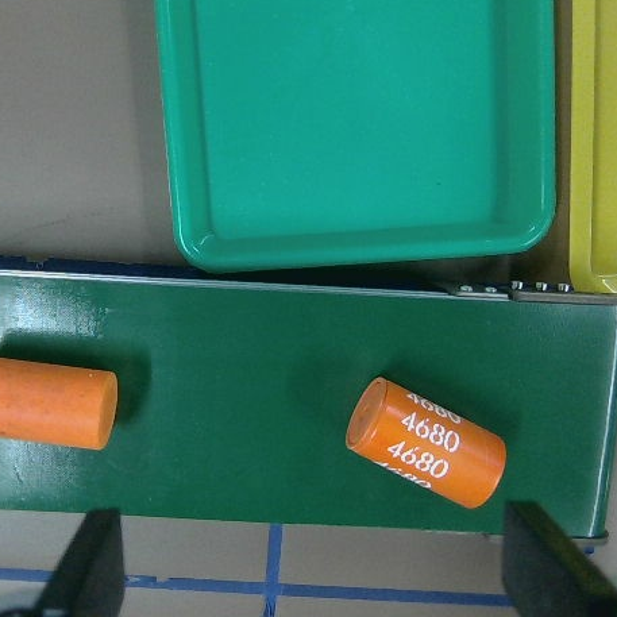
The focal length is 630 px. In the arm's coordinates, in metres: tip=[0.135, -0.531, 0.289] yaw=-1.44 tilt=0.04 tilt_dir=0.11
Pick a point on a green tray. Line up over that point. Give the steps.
Green tray: at (359, 114)
Where the gripper would land: (282, 360)
Gap right in the picture ≈ 0.057 m
Gap up in the picture ≈ 0.159 m
Picture right, in the arm's axes = (cos(yaw), sin(yaw)) = (cos(-1.44), sin(-1.44)) = (0.130, -0.991)
Picture up, in the arm's axes = (-sin(yaw), cos(yaw)) = (0.991, 0.130)
Move = gap right × picture right + gap up × picture up = 0.057 × (0.130, -0.991) + 0.159 × (0.991, 0.130) = (0.165, -0.036) m
Goal = tip + move = (0.135, -0.531) + (0.165, -0.036) = (0.300, -0.567) m
Length of the move = √(0.165² + (-0.036)²) = 0.169 m
Lined up already (within 0.02 m)? 0.169 ≥ 0.02, so no
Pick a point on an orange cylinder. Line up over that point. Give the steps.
Orange cylinder: at (423, 442)
Where the gripper would land: (282, 360)
Gap right in the picture ≈ 0.080 m
Gap up in the picture ≈ -0.046 m
Picture right, in the arm's axes = (cos(yaw), sin(yaw)) = (cos(-1.44), sin(-1.44)) = (0.130, -0.991)
Picture up, in the arm's axes = (-sin(yaw), cos(yaw)) = (0.991, 0.130)
Move = gap right × picture right + gap up × picture up = 0.080 × (0.130, -0.991) + (-0.046) × (0.991, 0.130) = (-0.035, -0.085) m
Goal = tip + move = (0.135, -0.531) + (-0.035, -0.085) = (0.100, -0.616) m
Length of the move = √((-0.035)² + (-0.085)²) = 0.092 m
Lined up already (within 0.02 m)? 0.092 ≥ 0.02, so no
